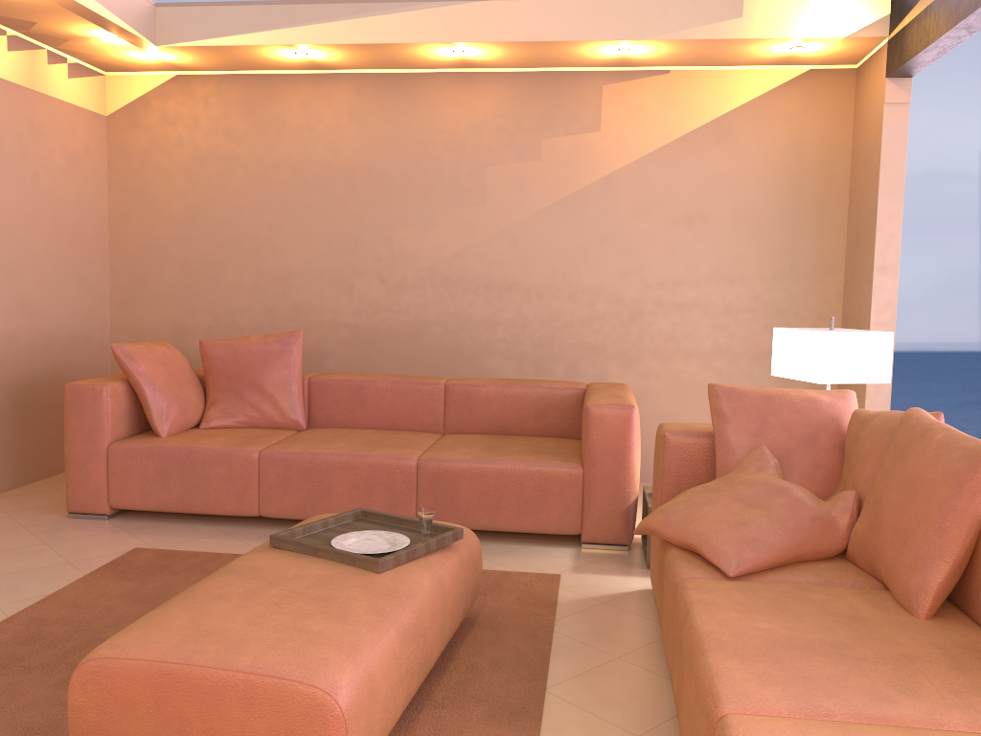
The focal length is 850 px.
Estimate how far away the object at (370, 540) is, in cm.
260.0
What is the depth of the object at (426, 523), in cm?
270.8
